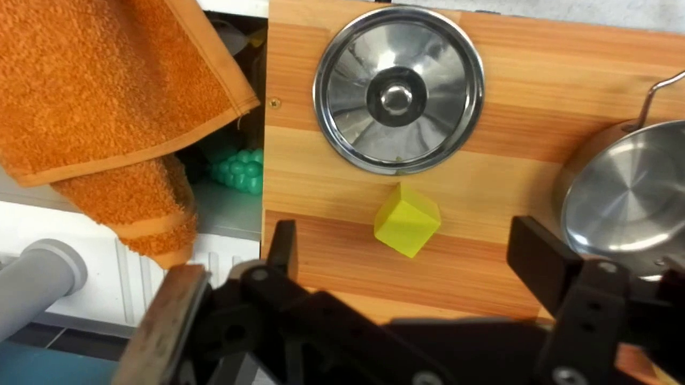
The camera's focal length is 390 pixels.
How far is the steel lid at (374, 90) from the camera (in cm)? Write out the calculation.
Actual size ≈ 10.0 cm
Endpoints: (312, 90), (484, 90)
Size in the image = 484 - 312 = 172 px
Distance from the camera = focal length * actual size / size in the image = 390 * 10.0 / 172 = 22.7 cm
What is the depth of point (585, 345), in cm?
7.5
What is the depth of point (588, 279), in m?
0.105
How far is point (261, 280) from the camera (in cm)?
10.6
